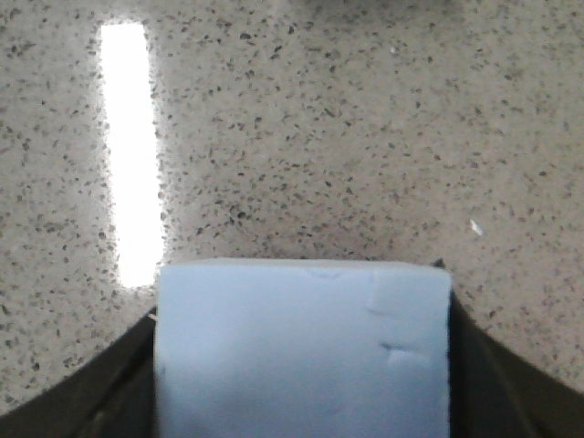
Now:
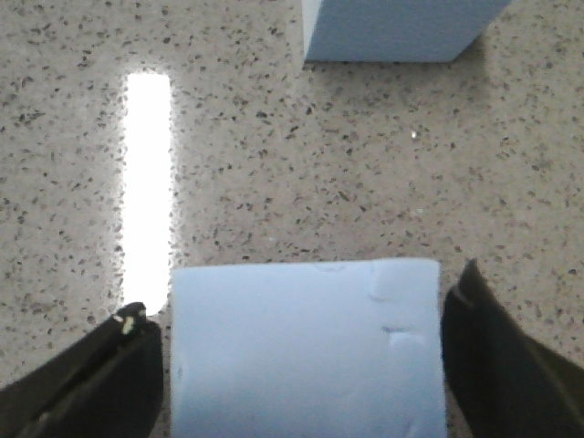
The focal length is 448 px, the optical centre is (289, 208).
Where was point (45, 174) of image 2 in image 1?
[43, 103]
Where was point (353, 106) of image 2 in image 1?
[333, 24]
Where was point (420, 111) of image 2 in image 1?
[397, 27]
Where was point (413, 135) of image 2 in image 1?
[392, 50]
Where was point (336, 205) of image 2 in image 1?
[322, 121]
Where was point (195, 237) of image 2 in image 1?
[191, 157]
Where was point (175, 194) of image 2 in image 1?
[169, 117]
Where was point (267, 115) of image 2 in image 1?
[251, 36]
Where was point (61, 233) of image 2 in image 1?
[64, 158]
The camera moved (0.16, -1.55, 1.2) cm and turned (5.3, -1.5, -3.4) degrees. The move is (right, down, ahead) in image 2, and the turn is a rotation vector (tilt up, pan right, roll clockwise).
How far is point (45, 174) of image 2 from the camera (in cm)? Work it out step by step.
Match in image 1: (43, 103)
Lens distortion: small
Without the rotation = (43, 103) rotated by (-5.3, 1.5, 3.4) degrees = (68, 133)
Disparity in y = 133 - 174 = -41 px
Pixels from centre = 133 - 208 = -75 px
Depth = (focal length * move down - pixels from centre * move ahead) / disparity = (448 * (-1.55) - (-75) * 1.2) / (-41) = (-694.4 - (-90)) / (-41) = -604.4 / (-41) = 14.7 cm
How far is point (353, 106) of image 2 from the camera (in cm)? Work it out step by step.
Match in image 1: (333, 24)
Lens distortion: small
Without the rotation = (333, 24) rotated by (-5.3, 1.5, 3.4) degrees = (353, 73)
Disparity in y = 73 - 106 = -33 px
Pixels from centre = 73 - 208 = -135 px
Depth = (focal length * move down - pixels from centre * move ahead) / disparity = (448 * (-1.55) - (-135) * 1.2) / (-33) = (-694.4 - (-162)) / (-33) = -532.4 / (-33) = 16.1 cm
